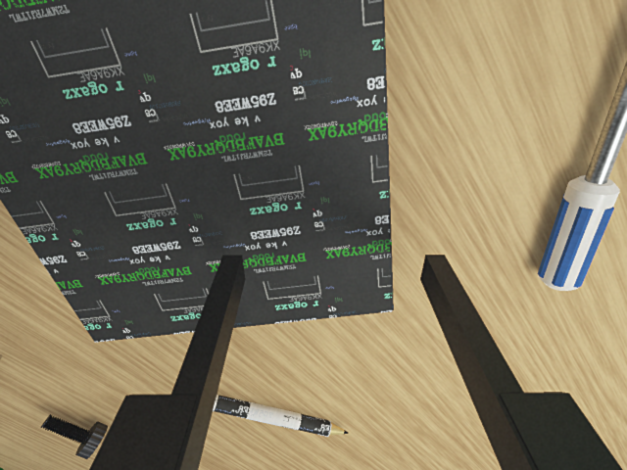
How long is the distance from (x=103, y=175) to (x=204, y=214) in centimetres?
4.2

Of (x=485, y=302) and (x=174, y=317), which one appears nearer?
(x=174, y=317)

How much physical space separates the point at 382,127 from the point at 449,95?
44mm

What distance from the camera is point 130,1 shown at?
11.0 centimetres

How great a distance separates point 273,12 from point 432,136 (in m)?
0.087

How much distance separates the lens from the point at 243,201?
14.6cm

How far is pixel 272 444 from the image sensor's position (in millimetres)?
290

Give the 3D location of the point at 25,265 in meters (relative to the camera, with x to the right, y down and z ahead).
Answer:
(-0.164, 0.018, 0.197)

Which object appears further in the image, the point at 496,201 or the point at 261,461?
the point at 261,461

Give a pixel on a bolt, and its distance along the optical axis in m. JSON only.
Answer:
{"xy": [77, 434], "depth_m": 0.259}

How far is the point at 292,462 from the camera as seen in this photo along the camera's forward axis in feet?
1.002

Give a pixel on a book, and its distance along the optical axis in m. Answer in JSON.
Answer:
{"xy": [199, 156], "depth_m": 0.136}

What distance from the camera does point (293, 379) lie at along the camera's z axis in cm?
24.7

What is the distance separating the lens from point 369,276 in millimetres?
166

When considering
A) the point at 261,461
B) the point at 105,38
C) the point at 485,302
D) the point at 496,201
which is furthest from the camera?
the point at 261,461

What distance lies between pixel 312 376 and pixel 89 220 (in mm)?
173

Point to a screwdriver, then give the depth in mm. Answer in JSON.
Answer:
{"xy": [587, 205], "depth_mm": 157}

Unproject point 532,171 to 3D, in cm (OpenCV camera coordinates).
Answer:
(10.7, -3.1, 16.8)

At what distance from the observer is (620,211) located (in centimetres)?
17.9

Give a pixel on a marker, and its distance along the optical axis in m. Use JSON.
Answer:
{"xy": [275, 416], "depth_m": 0.256}

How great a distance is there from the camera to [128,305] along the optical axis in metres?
0.175
